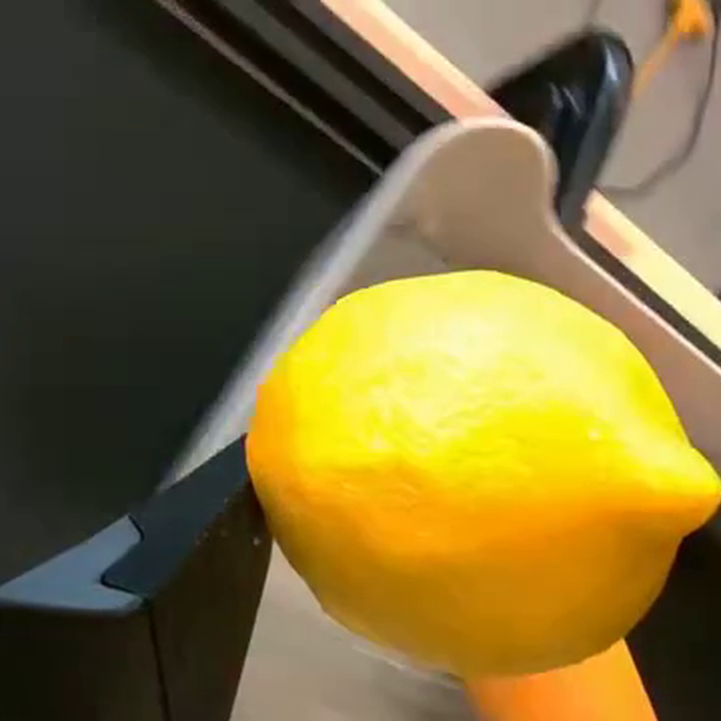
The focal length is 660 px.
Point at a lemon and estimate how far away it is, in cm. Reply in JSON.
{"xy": [489, 487], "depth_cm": 7.1}
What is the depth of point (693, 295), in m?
0.243
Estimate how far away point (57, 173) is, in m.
0.178
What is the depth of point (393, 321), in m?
0.083
